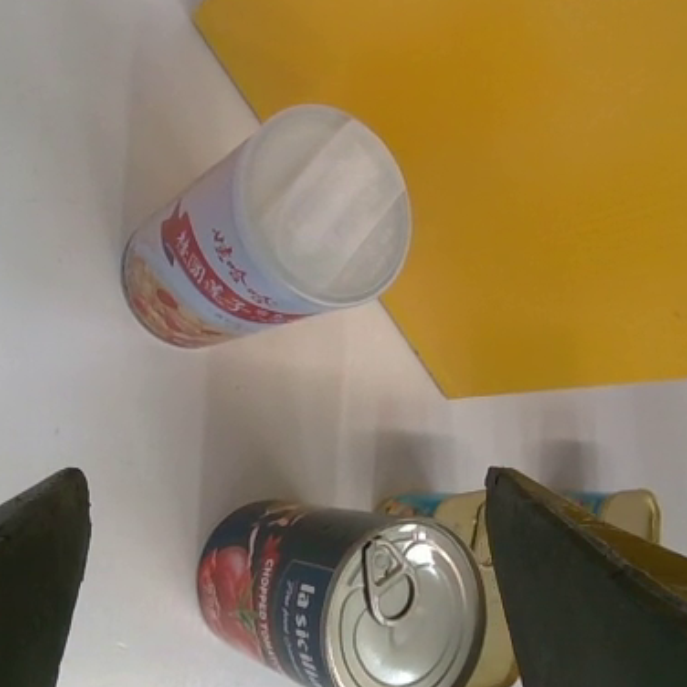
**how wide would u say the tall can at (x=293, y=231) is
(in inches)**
2.4 inches

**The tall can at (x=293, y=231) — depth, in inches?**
8.7 inches

